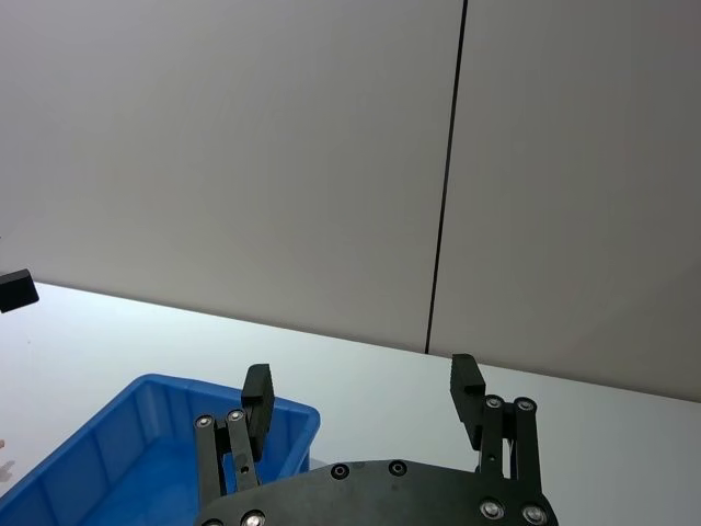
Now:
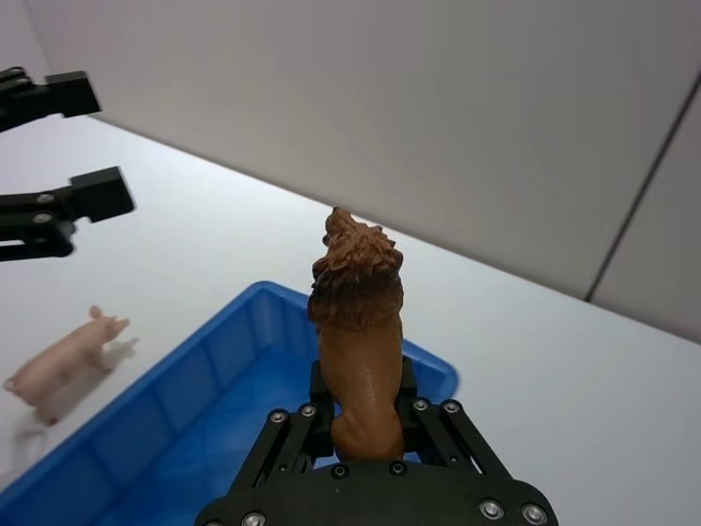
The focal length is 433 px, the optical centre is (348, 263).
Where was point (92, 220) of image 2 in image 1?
[6, 311]
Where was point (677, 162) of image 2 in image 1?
[448, 239]
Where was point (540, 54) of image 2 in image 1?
[346, 177]
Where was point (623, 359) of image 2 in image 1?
hidden
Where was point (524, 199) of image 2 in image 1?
[360, 281]
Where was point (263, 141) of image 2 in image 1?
[136, 265]
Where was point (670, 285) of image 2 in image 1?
[473, 327]
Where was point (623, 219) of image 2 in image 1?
[430, 284]
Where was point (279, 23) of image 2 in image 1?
[145, 168]
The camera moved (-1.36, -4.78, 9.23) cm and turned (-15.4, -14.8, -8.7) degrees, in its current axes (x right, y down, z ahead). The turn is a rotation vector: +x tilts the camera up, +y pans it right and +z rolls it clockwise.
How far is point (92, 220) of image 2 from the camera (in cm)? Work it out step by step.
In image 1: (6, 311)
Lens distortion: small
Corrected for the turn = (6, 311) rotated by (15.4, 14.8, 8.7) degrees = (160, 157)
Shift in x = 160 - 92 = 68 px
Pixels from centre = 160 - 348 = -188 px
Depth = (focal length * move right - pixels from centre * move ahead) / shift = (433 * (-1.36) - (-188) * 9.23) / 68 = (-588.88 - (-1735.24)) / 68 = 1146.36 / 68 = 16.9 cm
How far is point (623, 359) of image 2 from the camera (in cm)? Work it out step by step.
In image 1: hidden, so can't triangulate
Depth: about 39.4 cm
